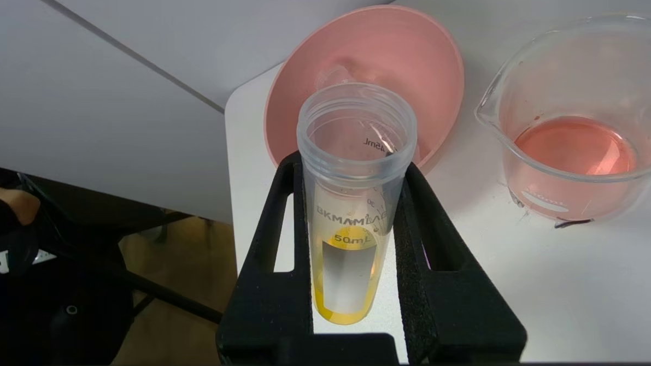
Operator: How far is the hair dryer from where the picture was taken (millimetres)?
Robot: I can't find the hair dryer in this picture.
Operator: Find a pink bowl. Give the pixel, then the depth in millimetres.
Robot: column 409, row 52, 271 millimeters
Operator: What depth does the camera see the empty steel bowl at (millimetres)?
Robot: This image doesn't seem to have an empty steel bowl in it.
